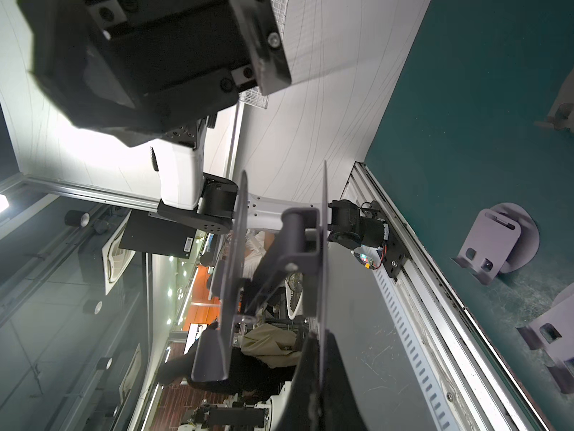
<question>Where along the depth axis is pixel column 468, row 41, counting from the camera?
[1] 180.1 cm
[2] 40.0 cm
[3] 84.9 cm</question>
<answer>2</answer>
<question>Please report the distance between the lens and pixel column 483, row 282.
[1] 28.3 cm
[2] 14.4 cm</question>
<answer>1</answer>
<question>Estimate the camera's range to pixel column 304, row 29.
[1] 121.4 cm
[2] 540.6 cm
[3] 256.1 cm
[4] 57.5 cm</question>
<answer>4</answer>
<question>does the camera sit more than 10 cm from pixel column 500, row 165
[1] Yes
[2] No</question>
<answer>1</answer>
